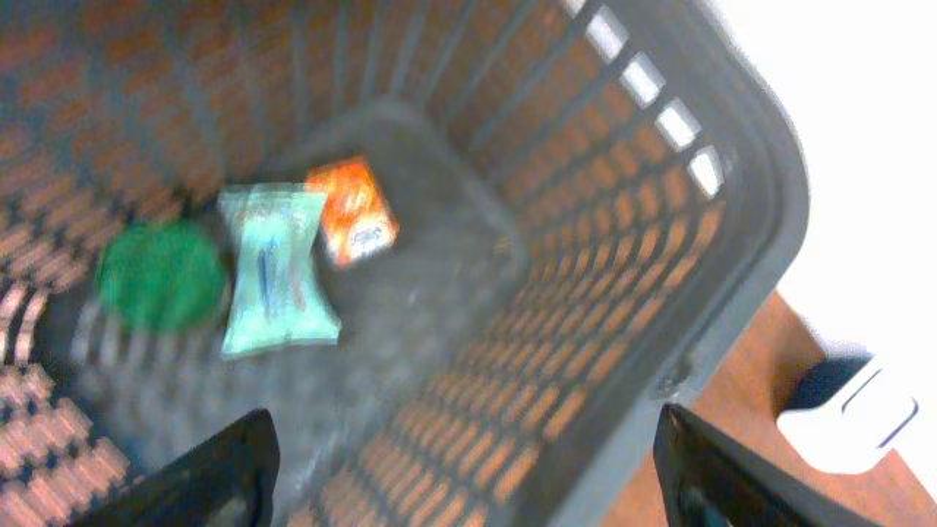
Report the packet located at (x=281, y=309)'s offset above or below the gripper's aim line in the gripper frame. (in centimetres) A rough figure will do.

The up/down move of the end effector in its own frame that lines it up with the packet located at (x=281, y=309) is 13cm down.

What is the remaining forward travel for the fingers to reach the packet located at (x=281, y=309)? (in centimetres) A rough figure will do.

26cm from the fingertips.

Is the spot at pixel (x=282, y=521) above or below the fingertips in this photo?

In the photo, the spot at pixel (x=282, y=521) is below the fingertips.

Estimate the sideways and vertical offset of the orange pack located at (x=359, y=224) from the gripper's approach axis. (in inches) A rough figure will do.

It's 4in left and 3in down in the gripper's frame.

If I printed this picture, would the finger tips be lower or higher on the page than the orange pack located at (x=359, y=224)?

In the picture, the finger tips appear lower than the orange pack located at (x=359, y=224).

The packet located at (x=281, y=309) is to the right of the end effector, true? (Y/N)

N

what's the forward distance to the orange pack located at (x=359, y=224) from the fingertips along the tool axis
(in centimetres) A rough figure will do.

31cm more.

